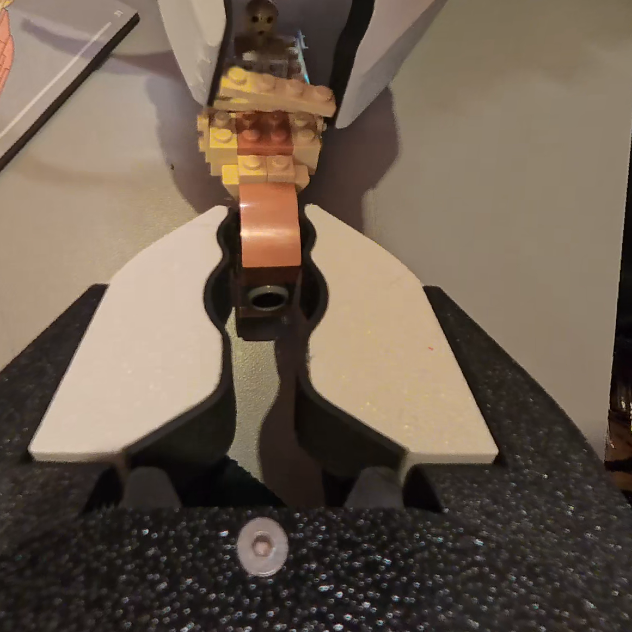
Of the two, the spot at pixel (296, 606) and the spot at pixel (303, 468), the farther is the spot at pixel (303, 468).
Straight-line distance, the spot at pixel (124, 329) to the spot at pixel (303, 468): 3.6 inches.
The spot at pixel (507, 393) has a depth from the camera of 3.1 inches.
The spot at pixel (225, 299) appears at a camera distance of 4.1 inches.
